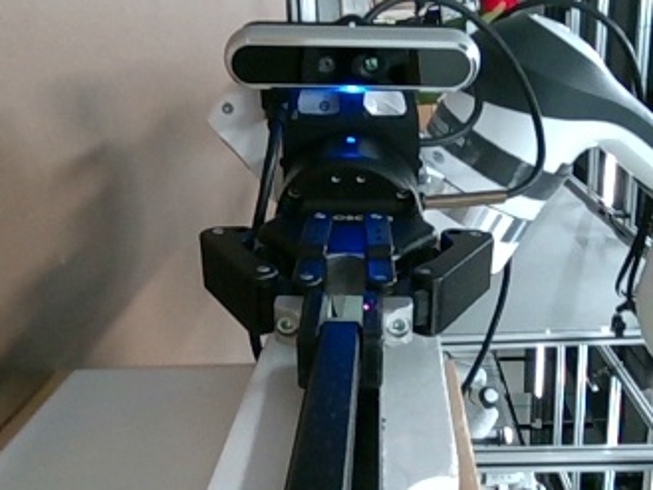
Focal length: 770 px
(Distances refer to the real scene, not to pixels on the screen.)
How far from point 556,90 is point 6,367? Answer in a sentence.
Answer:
The distance separating point 6,367 and point 556,90 is roughly 369 millimeters.
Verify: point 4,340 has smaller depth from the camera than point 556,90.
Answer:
yes
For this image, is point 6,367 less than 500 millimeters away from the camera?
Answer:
yes
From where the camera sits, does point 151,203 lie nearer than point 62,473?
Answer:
no
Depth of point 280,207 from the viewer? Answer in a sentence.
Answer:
Along the camera's viewing axis, point 280,207 is 336 millimeters out.
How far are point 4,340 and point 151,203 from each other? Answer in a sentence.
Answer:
The Euclidean distance from point 4,340 to point 151,203 measures 238 millimeters.
